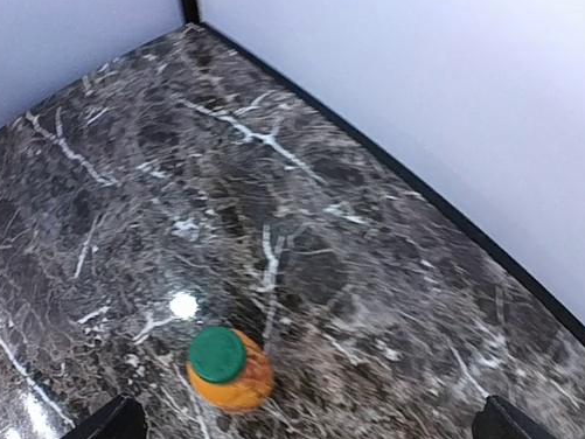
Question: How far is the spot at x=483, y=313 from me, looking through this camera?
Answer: The depth of the spot at x=483, y=313 is 386 mm.

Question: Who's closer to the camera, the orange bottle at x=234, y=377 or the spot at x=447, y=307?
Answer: Of the orange bottle at x=234, y=377 and the spot at x=447, y=307, nearest the camera position is the orange bottle at x=234, y=377.

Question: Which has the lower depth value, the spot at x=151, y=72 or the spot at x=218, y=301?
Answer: Of the spot at x=151, y=72 and the spot at x=218, y=301, the shallower in depth is the spot at x=218, y=301.

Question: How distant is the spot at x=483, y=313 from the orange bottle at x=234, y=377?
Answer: The straight-line distance between the orange bottle at x=234, y=377 and the spot at x=483, y=313 is 279 mm.

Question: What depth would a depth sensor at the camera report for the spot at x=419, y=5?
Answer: The distance from the camera to the spot at x=419, y=5 comes out to 351 mm.

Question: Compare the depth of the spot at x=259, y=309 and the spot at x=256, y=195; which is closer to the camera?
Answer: Weighing the spot at x=259, y=309 against the spot at x=256, y=195 for camera distance, the nearer is the spot at x=259, y=309.

